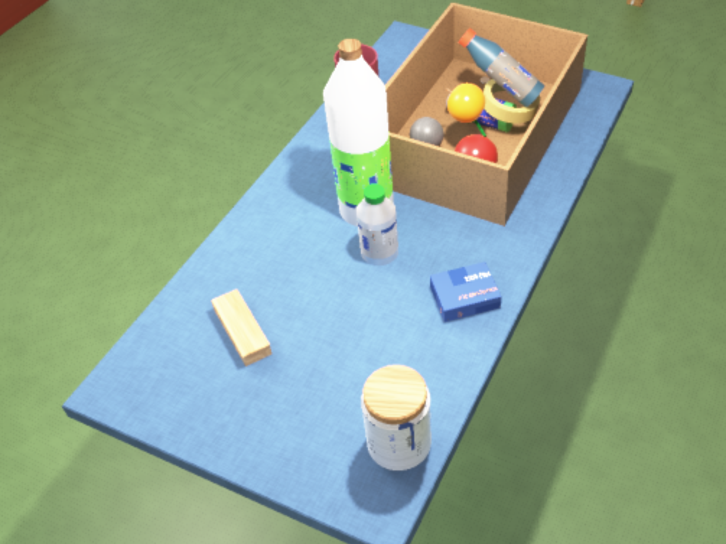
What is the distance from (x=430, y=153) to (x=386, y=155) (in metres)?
0.07

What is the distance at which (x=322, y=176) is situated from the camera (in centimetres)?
144.7

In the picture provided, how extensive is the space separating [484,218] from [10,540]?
1175 millimetres

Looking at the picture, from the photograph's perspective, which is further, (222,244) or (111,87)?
(111,87)

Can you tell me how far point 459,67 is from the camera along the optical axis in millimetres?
1615

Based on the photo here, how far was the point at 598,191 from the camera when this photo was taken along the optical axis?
2310 mm

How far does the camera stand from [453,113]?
1.36 m

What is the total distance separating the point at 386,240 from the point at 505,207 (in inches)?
7.76

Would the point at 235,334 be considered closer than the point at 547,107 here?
Yes

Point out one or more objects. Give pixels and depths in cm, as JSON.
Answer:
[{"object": "ball", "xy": [427, 132], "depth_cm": 138.0}, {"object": "jar", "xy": [397, 417], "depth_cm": 99.2}, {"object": "bottle", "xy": [377, 227], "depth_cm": 124.4}]

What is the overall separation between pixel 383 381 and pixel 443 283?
259 mm

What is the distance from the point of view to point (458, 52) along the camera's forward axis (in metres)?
1.62

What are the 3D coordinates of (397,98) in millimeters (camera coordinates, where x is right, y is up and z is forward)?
(59, 294, 1450)

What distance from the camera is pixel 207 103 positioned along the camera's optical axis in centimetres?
268.5

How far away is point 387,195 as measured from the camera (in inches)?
52.55

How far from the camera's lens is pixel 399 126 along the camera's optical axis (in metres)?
1.50

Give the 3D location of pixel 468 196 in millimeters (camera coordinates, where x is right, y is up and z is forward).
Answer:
(165, 118, 1333)

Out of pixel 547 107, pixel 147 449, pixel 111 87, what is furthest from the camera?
pixel 111 87
